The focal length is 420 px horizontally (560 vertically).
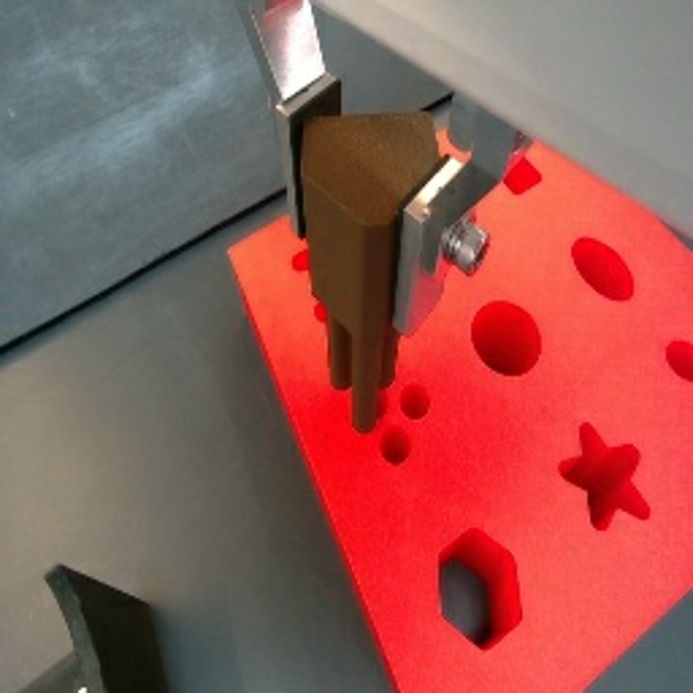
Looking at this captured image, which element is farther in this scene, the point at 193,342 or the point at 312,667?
the point at 193,342

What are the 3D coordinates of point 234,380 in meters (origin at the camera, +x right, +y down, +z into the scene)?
(-0.068, 0.016, 0.274)

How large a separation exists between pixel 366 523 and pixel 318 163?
0.118m

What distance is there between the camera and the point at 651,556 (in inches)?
6.79

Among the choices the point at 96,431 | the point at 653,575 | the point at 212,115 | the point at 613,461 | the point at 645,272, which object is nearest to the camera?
the point at 653,575

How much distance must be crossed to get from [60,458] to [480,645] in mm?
253

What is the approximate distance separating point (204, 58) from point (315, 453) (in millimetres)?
244

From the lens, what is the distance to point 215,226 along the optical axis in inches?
12.64

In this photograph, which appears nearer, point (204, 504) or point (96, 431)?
point (204, 504)

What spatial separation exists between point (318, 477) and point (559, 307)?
0.473ft

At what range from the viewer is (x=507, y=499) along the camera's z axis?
0.186m

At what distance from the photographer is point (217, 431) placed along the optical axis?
260mm

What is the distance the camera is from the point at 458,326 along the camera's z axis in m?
0.223

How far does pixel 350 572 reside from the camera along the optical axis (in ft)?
0.620

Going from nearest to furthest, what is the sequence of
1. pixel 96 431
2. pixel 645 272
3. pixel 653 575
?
pixel 653 575 < pixel 645 272 < pixel 96 431

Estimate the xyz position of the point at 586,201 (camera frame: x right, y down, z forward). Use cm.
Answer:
(15.0, -6.6, 25.4)

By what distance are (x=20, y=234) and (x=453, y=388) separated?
0.968 feet

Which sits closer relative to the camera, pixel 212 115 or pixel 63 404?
pixel 63 404

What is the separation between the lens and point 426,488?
19.0cm

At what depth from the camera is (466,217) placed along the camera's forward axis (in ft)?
0.365

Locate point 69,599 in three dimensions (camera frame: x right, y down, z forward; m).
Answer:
(-0.104, 0.073, 0.161)

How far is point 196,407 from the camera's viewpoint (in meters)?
0.267

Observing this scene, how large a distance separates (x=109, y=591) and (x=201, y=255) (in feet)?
0.609
